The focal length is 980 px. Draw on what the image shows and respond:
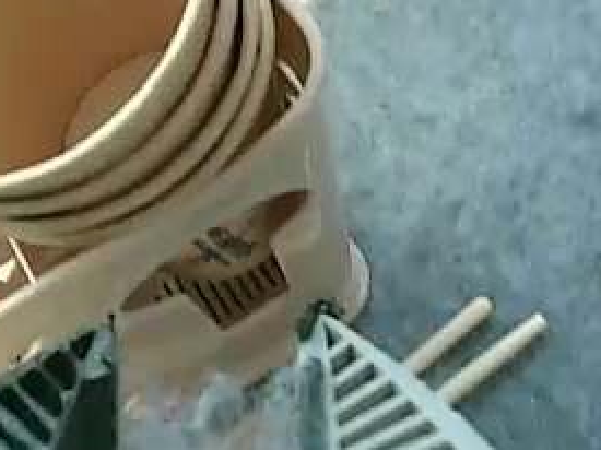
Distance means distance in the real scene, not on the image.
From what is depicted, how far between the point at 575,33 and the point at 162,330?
19.3 centimetres

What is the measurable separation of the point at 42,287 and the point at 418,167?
19.1 cm

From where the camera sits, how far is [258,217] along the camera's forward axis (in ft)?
0.74

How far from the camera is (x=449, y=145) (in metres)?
0.34

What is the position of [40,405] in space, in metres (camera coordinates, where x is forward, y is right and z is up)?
(0.119, -0.032, -0.022)

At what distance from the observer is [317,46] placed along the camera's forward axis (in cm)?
18.3

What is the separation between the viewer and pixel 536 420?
312 millimetres

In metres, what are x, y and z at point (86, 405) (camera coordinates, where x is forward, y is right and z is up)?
(0.121, -0.026, -0.022)

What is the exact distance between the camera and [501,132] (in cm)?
34.4

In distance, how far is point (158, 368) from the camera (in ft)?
0.86

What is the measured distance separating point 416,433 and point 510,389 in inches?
8.39

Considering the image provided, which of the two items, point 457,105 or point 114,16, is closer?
point 114,16

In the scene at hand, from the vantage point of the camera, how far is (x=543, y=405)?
1.027 feet

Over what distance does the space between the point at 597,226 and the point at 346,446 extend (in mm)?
239

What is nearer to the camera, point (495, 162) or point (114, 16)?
point (114, 16)

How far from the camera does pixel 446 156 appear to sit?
34.4 centimetres

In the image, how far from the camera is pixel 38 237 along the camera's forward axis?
0.18m

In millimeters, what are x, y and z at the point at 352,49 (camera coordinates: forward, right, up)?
(363, 19, 64)

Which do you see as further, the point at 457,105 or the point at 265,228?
the point at 457,105

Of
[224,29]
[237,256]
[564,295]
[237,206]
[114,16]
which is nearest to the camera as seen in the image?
[224,29]

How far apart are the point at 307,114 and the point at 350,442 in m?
0.09

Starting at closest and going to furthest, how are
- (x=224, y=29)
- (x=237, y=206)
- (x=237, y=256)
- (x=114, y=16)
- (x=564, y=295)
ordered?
(x=224, y=29) < (x=237, y=206) < (x=114, y=16) < (x=237, y=256) < (x=564, y=295)

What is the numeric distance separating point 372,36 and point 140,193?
0.690 feet
